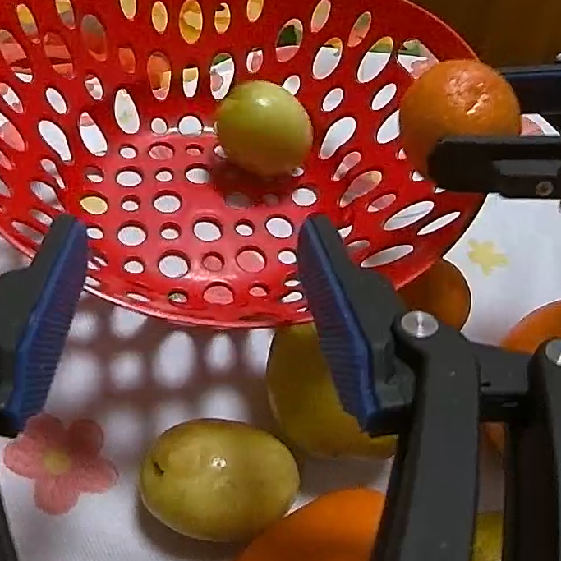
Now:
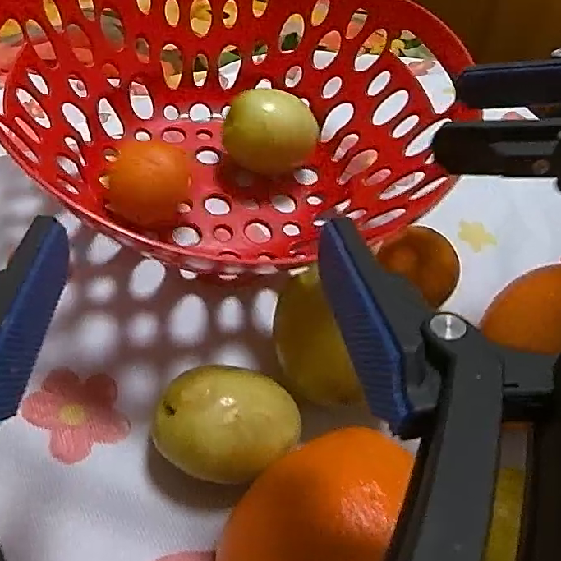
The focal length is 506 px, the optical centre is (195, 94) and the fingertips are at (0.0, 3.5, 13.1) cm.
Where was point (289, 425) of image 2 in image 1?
[287, 484]
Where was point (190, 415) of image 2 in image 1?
[179, 478]
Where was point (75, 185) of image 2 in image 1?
[51, 213]
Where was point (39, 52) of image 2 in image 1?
[12, 65]
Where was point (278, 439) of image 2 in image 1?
[276, 500]
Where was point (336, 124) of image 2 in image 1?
[337, 140]
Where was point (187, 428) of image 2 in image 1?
[177, 491]
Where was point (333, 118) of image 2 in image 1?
[334, 133]
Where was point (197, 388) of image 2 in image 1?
[187, 450]
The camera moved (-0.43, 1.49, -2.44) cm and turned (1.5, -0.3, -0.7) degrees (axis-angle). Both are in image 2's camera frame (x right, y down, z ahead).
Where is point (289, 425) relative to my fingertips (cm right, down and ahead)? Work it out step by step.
In image 1: (287, 484)
Lens distortion: too large to triangulate
Depth by eye ≈ 15.1 cm
Right of the camera ≈ 3.4 cm
Down from the camera ≈ 11.9 cm
Offset = (right, down, depth) − fingertips = (3.4, 11.9, 15.1) − (0.0, 3.5, 13.1) = (3.4, 8.4, 2.0) cm
Between the fingers? no
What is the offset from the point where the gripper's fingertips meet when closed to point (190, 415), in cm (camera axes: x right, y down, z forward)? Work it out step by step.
In image 1: (179, 478)
Lens distortion: too large to triangulate
Depth by eye ≈ 14.6 cm
Right of the camera ≈ -0.2 cm
Down from the camera ≈ 10.8 cm
Offset = (right, down, depth) − fingertips = (-0.2, 10.8, 14.6) − (0.0, 3.5, 13.1) = (-0.2, 7.3, 1.5) cm
Between the fingers? no
